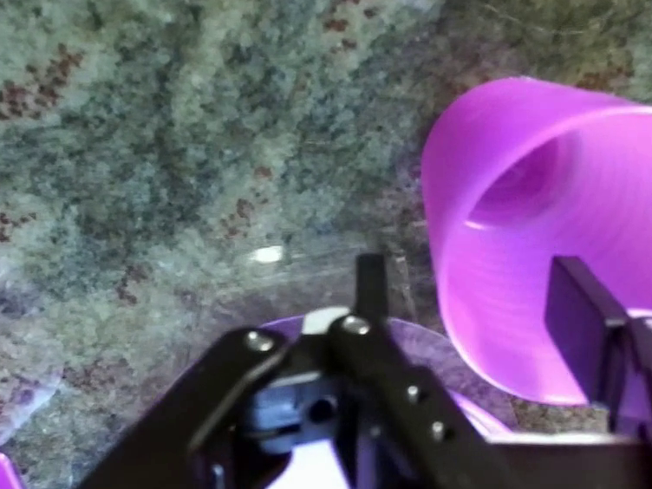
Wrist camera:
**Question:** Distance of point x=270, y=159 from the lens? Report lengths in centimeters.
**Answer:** Depth: 21.6 cm.

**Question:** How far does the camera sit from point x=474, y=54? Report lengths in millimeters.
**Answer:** 203 mm.

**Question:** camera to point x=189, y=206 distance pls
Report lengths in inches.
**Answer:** 8.8 in or so.

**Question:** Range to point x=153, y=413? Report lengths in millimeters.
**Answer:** 99 mm, roughly.

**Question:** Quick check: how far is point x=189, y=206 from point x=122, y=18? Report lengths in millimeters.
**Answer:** Approximately 64 mm.

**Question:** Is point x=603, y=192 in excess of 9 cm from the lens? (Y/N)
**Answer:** Y

